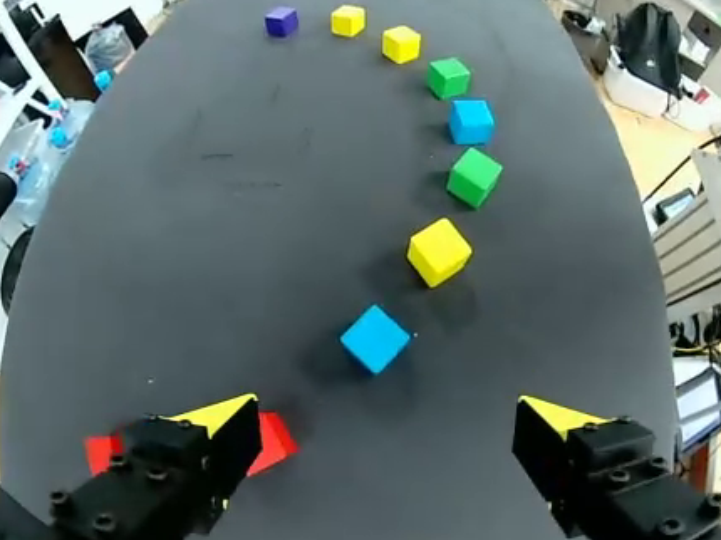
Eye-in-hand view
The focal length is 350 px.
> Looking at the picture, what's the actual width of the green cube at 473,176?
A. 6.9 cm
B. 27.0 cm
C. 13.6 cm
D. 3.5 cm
D
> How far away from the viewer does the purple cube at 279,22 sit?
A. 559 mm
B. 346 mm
B
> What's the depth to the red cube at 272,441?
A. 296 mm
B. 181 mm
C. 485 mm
B
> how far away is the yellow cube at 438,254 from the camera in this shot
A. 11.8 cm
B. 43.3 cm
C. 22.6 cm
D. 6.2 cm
C
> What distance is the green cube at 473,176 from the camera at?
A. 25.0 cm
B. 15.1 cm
A
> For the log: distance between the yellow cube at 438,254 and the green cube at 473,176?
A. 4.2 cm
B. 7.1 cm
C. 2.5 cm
B
